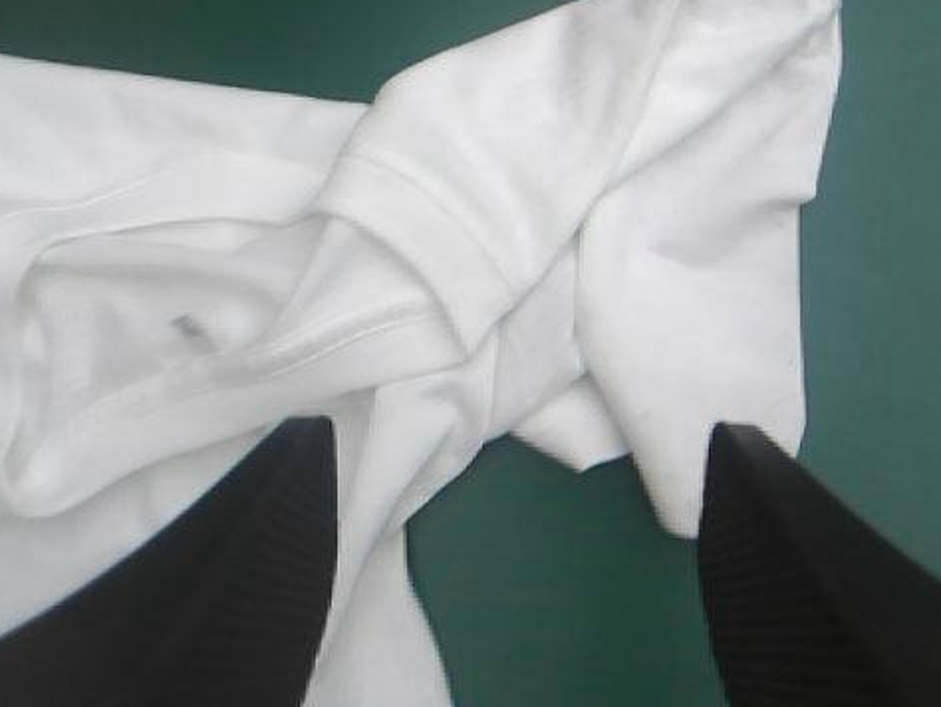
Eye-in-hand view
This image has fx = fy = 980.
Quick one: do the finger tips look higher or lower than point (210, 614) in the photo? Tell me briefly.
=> The finger tips are higher in the photo.
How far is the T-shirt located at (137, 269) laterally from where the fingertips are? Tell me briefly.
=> Roughly 0.120 m left.
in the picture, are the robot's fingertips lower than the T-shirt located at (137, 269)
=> Yes.
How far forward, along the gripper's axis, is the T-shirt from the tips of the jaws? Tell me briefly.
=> 0.185 m more.
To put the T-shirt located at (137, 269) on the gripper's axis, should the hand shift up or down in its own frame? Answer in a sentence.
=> Go down.
